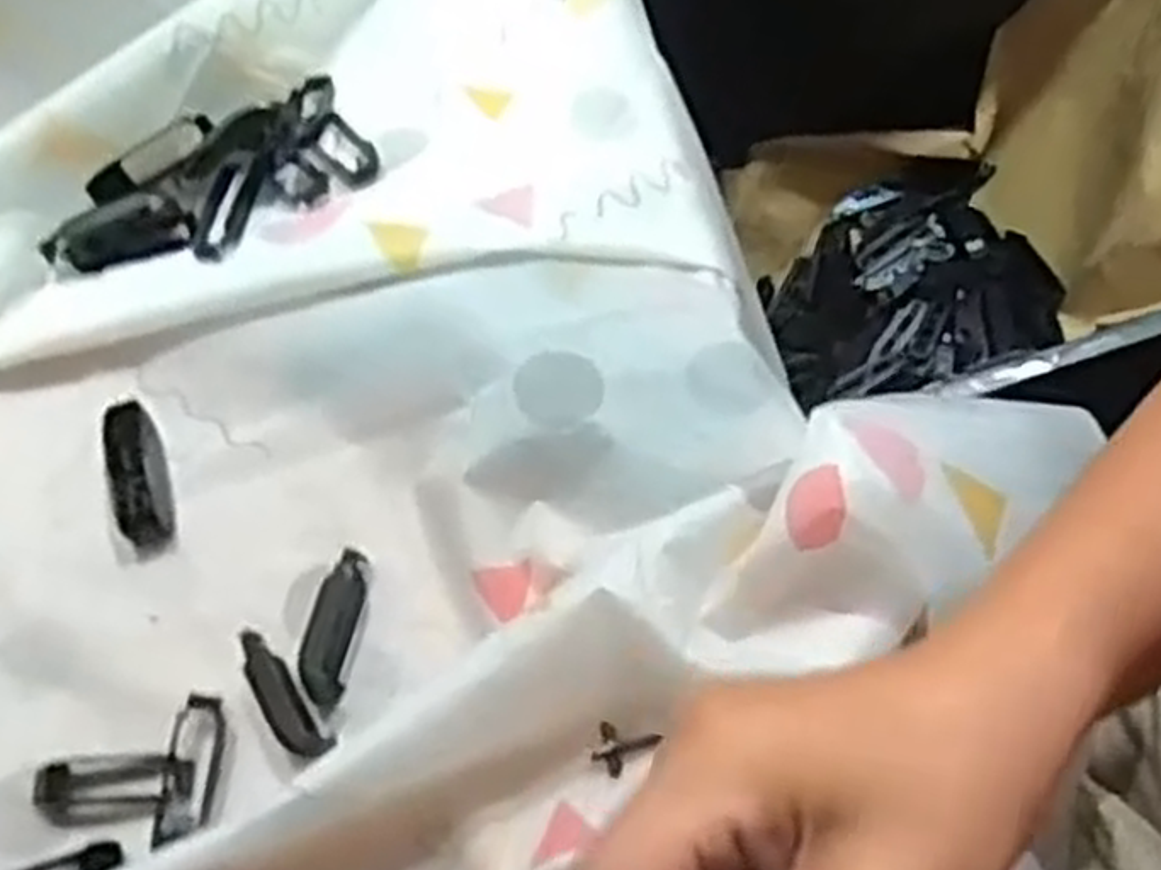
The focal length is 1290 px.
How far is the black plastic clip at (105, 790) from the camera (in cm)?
46.0
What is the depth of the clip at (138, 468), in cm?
49.5
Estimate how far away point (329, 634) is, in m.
0.47
